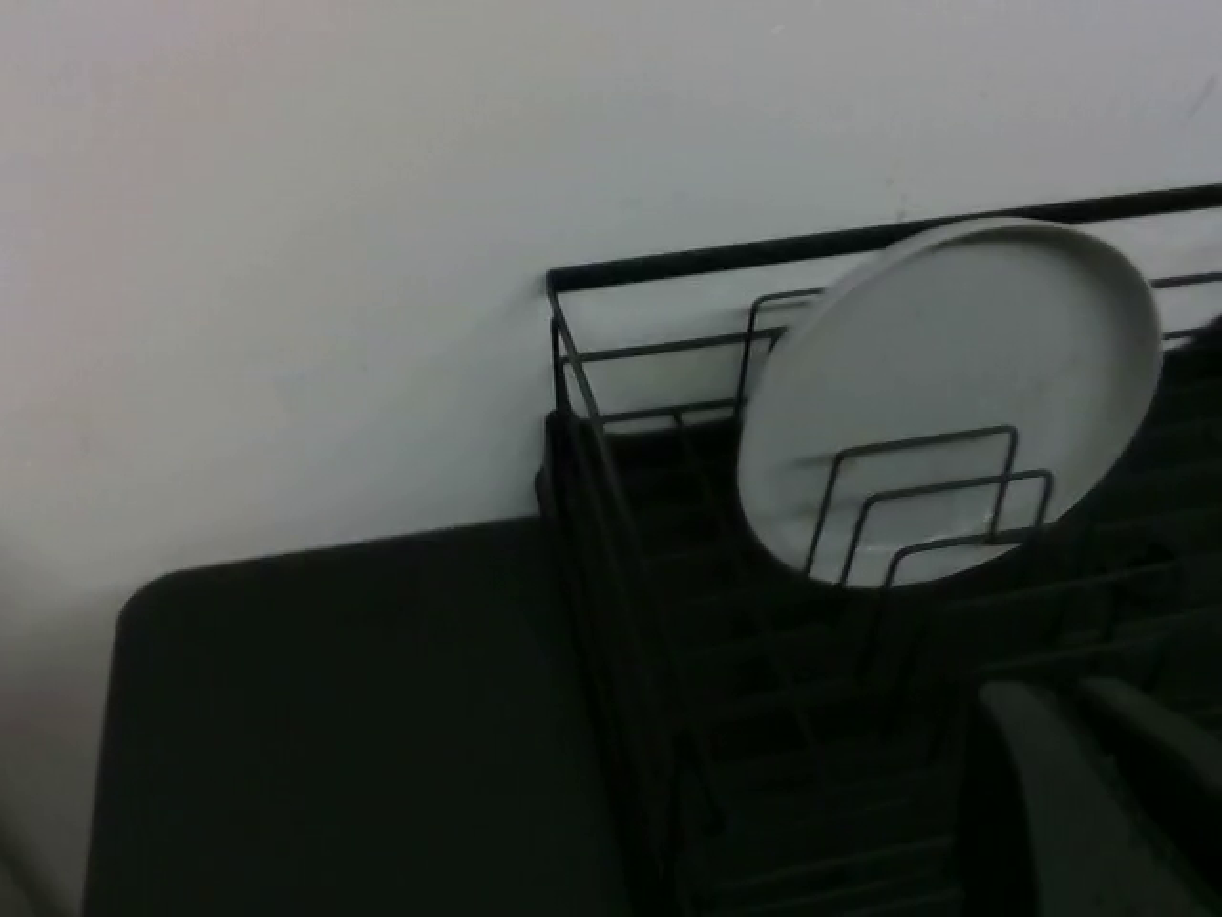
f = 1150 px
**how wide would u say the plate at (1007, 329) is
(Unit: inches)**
8.2 inches or so.

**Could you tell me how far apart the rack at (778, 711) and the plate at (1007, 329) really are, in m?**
Roughly 0.204 metres in a straight line.

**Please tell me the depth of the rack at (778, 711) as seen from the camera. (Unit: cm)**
The rack at (778, 711) sits about 53.5 centimetres away.

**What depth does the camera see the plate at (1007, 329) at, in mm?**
Close to 529 millimetres.

